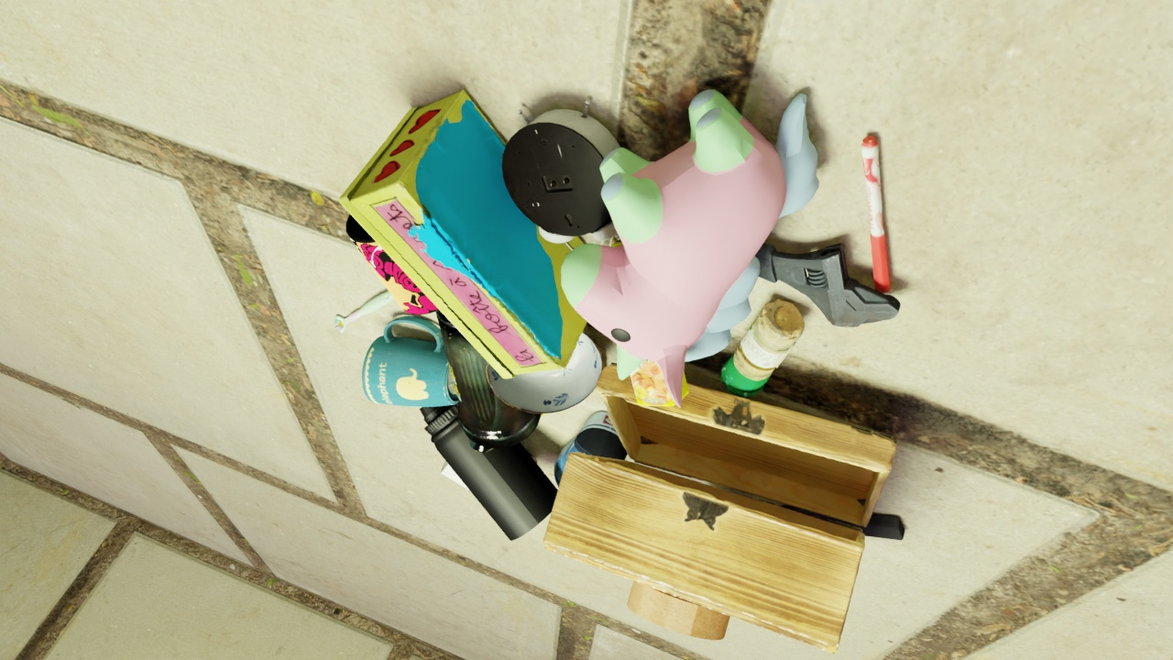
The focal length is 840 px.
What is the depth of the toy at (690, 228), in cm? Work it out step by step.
Endpoints: (806, 94), (656, 366)
True span ~ 22.1 cm
Span in the image = sqrt((806 - 656)**2 + (366 - 94)**2) = 311 px
Depth = focal length * true span / span in the image = 840 * 22.1 / 311 = 59.7 cm
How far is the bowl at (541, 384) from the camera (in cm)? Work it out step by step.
Endpoints: (496, 396), (601, 356)
True span ~ 11.2 cm
Span in the image = sqrt((601 - 496)**2 + (396 - 356)**2) = 112 px
Depth = focal length * true span / span in the image = 840 * 11.2 / 112 = 84.0 cm
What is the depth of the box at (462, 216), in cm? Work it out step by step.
Endpoints: (386, 139), (575, 345)
True span ~ 23.4 cm
Span in the image = sqrt((575 - 386)**2 + (345 - 139)**2) = 280 px
Depth = focal length * true span / span in the image = 840 * 23.4 / 280 = 70.2 cm
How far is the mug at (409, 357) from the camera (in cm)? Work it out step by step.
Endpoints: (362, 367), (449, 367)
True span ~ 10.3 cm
Span in the image = 449 - 362 = 87 px
Depth = focal length * true span / span in the image = 840 * 10.3 / 87 = 99.4 cm
